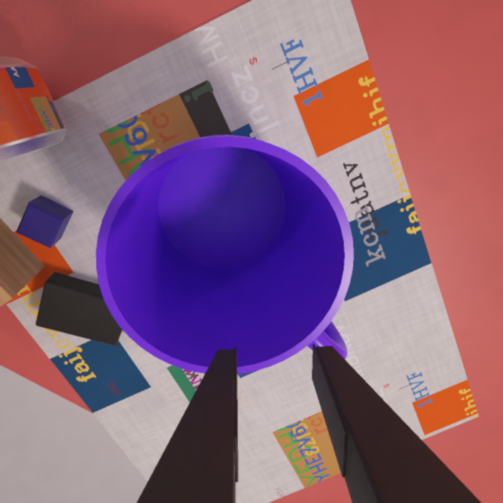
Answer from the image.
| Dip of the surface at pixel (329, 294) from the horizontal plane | 87° |
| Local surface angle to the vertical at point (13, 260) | 0° |
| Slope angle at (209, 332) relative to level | 85° |
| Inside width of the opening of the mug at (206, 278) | 4 in |
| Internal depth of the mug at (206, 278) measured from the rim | 3 in |
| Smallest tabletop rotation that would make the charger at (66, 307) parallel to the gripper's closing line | 21° |
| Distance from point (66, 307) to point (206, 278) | 3 in |
